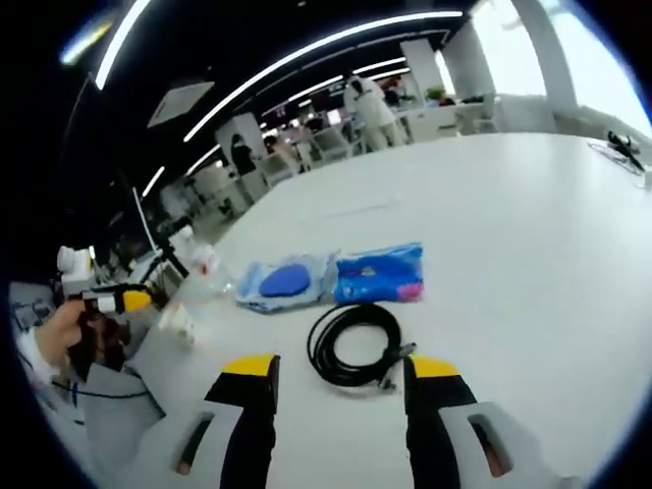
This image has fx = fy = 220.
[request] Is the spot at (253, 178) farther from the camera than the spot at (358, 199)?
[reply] yes
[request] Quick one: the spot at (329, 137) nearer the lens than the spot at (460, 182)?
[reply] no
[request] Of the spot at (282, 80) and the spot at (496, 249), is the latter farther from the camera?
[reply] no
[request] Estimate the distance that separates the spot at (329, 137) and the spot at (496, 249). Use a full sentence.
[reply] The direct distance between the spot at (329, 137) and the spot at (496, 249) works out to 2.69 m.
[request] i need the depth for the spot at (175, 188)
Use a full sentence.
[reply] The camera's distance to the spot at (175, 188) comes out to 4.04 m.
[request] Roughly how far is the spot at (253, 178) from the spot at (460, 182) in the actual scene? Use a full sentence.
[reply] From the spot at (253, 178) to the spot at (460, 182) it is 3.40 m.
